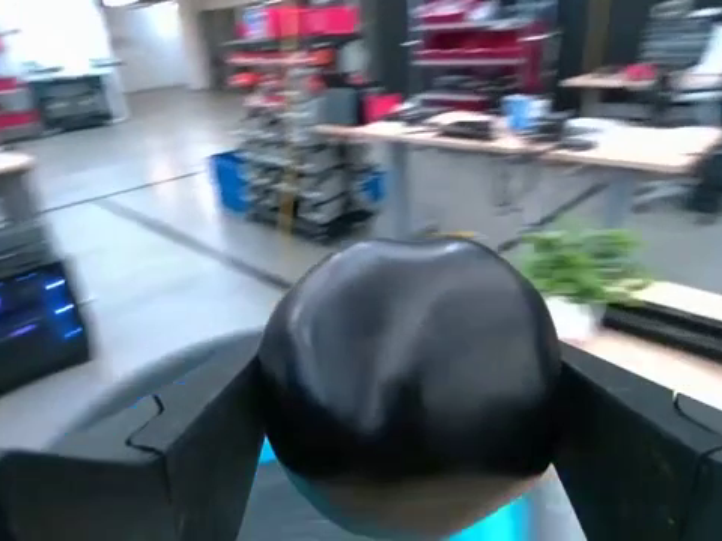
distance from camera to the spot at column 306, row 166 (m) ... 3.09
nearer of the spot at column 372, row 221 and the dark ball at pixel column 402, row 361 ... dark ball at pixel column 402, row 361
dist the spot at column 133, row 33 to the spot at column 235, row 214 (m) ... 2.86
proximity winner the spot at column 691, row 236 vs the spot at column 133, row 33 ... spot at column 691, row 236
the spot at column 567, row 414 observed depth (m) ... 0.09
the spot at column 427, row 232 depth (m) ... 3.20
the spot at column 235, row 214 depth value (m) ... 3.94
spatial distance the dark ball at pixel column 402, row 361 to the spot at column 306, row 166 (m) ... 3.11
